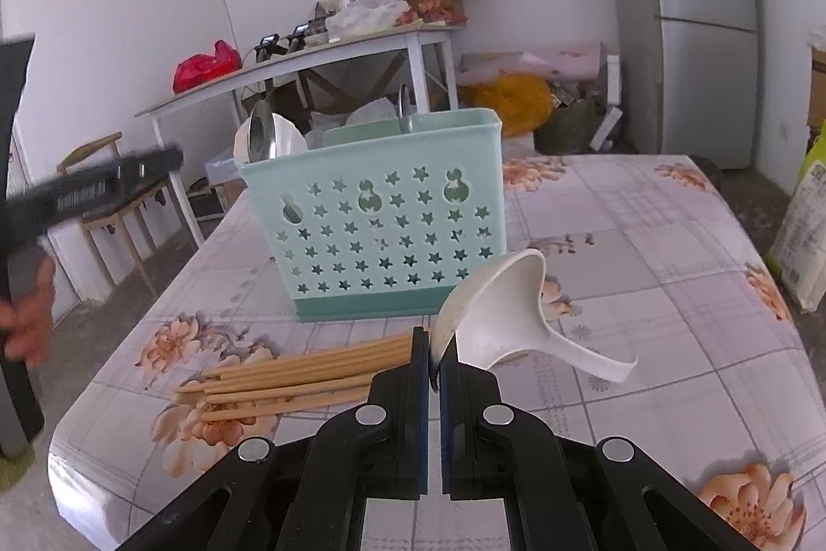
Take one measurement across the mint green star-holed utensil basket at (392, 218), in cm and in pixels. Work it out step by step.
True span ~ 15.7 cm
Edge pixels: (365, 122), (405, 315)
Apparent span = sqrt((405 - 365)**2 + (315 - 122)**2) = 197 px
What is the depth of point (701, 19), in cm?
116.9
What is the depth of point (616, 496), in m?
0.05
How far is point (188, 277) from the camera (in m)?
0.41
